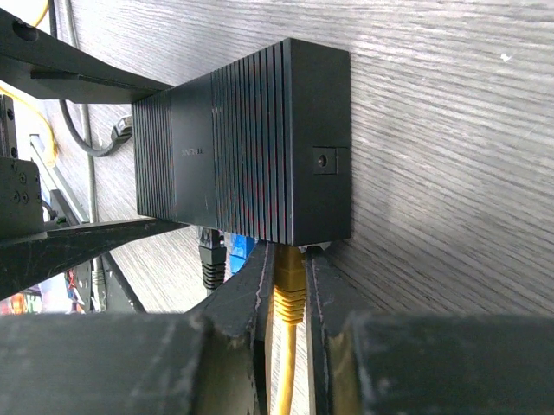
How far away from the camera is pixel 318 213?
12.6 cm

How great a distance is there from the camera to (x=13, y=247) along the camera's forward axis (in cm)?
14.9

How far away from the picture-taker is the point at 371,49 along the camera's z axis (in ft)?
0.403

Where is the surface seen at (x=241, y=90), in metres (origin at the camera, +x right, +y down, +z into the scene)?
(-0.013, -0.043, 0.138)

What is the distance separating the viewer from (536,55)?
87 millimetres

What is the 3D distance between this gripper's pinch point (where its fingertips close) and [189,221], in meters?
0.057

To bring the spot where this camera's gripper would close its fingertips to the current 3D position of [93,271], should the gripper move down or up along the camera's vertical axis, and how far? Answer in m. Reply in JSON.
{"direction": "down", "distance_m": 0.050}

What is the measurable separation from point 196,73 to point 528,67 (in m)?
0.171

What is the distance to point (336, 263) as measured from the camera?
0.474 ft

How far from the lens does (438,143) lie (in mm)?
108

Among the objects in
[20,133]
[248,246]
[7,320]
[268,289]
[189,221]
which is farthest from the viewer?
[20,133]

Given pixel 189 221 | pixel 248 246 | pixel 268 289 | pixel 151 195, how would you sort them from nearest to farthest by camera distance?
pixel 268 289 → pixel 248 246 → pixel 189 221 → pixel 151 195

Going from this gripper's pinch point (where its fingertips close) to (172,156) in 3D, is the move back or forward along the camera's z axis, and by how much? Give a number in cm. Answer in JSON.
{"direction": "forward", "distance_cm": 3.8}

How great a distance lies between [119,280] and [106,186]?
91 mm

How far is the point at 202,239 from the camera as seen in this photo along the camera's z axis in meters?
0.189

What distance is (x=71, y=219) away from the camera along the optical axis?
47.1cm

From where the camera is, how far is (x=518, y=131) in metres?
0.091

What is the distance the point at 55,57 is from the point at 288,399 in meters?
0.175

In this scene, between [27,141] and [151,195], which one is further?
[27,141]

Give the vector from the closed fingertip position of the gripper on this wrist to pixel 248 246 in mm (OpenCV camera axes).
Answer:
(-18, -1, 10)

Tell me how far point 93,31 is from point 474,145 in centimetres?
37.5

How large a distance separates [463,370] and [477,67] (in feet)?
0.306

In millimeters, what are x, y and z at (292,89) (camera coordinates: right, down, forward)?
(5, -37, 117)

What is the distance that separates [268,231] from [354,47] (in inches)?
2.78

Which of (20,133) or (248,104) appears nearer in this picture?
(248,104)

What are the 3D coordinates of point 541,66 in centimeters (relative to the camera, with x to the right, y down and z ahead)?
(6.4, -3.4, 8.6)

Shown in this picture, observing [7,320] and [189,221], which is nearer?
[7,320]
